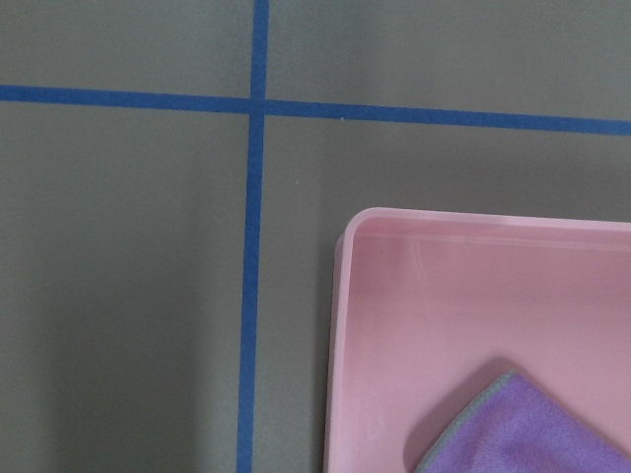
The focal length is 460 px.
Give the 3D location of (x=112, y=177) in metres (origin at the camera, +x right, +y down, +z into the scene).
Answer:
(-0.130, -0.037, 0.291)

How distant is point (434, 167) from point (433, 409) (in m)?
0.164

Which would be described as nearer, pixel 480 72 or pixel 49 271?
pixel 49 271

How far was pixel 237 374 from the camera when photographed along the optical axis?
298 mm

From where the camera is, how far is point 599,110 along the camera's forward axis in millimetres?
318

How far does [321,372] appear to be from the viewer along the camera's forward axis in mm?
302

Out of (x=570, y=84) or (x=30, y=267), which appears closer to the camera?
(x=30, y=267)

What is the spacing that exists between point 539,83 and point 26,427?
408mm

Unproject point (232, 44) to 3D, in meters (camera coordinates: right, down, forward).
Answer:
(-0.055, -0.124, 0.297)

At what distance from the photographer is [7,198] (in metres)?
0.286

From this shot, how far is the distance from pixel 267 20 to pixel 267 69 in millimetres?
32

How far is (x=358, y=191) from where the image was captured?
304mm

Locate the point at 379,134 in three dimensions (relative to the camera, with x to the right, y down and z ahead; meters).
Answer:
(0.042, -0.067, 0.305)

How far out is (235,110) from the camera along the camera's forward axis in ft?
0.976

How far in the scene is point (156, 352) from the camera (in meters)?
0.294

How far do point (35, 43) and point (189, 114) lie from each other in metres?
0.106

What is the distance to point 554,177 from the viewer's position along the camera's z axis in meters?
0.315

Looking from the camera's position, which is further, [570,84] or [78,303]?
[570,84]

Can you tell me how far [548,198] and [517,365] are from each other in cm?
11.7

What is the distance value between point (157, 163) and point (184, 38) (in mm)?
83

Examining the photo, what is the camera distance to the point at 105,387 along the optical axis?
0.291 metres
